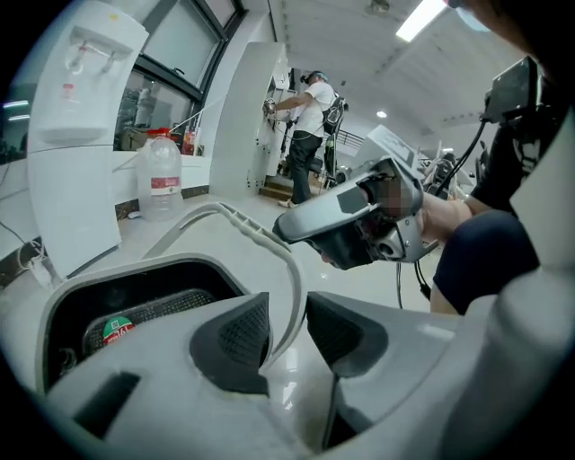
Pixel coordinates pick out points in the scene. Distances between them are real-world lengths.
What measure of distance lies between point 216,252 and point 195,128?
1246 mm

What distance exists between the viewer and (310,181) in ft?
8.611

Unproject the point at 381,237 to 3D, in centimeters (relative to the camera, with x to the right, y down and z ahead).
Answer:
(10.1, 1.3, 12.7)

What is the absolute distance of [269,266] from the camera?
0.552 meters

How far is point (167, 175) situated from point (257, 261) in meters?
0.656

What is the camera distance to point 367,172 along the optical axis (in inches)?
4.44

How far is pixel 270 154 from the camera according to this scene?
1921 mm

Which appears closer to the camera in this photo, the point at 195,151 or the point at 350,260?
the point at 350,260

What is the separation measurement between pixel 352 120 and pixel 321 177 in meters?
6.205

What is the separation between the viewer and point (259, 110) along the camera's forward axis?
41.87 inches

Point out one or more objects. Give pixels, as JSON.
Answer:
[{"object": "handle", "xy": [294, 269]}]

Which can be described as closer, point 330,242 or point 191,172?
point 330,242

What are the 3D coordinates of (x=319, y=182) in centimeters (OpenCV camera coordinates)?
(66.8, -85.7, 262.8)

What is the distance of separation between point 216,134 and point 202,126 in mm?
187

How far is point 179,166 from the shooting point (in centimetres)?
62.2

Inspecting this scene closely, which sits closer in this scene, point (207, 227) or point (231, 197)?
point (207, 227)

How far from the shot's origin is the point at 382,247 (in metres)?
0.133

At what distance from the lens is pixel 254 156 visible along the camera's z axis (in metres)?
1.328
